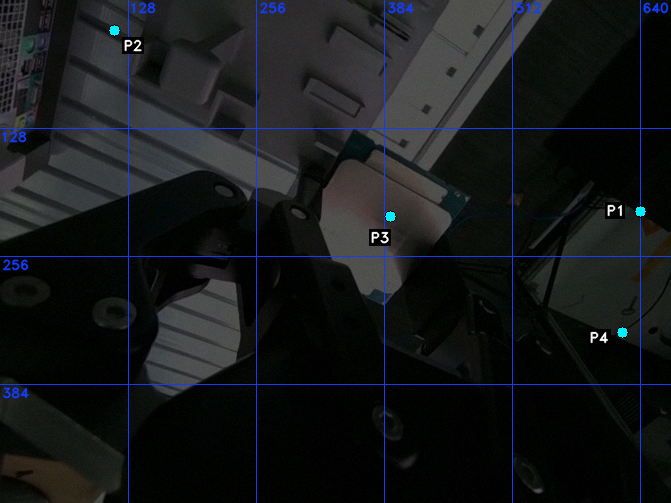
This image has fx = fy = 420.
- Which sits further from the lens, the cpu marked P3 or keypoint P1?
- Keypoint P1
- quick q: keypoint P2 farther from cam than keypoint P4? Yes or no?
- No
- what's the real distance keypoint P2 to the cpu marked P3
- 33.7 centimetres
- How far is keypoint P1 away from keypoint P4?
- 79.0 centimetres
